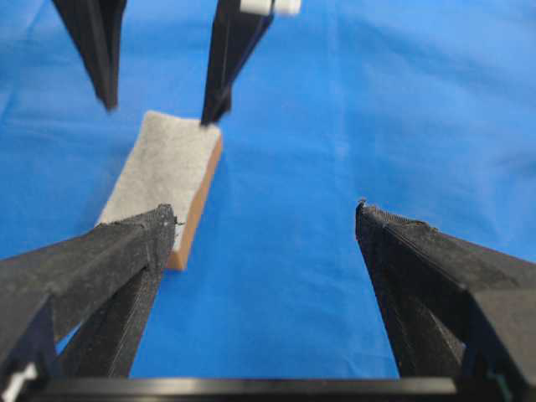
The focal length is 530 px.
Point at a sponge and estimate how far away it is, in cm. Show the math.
Location: (173, 158)
Endpoints: (120, 175), (204, 200)
Span in pixels = √((204 − 120)² + (200 − 175)²) = 88 px
Real span ≈ 5.9 cm
Distance = focal length × real span ÷ span in pixels = 530 × 5.9 ÷ 88 = 35.5 cm
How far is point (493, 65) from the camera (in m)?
0.481
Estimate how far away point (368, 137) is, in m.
0.423
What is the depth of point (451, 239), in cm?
12.4
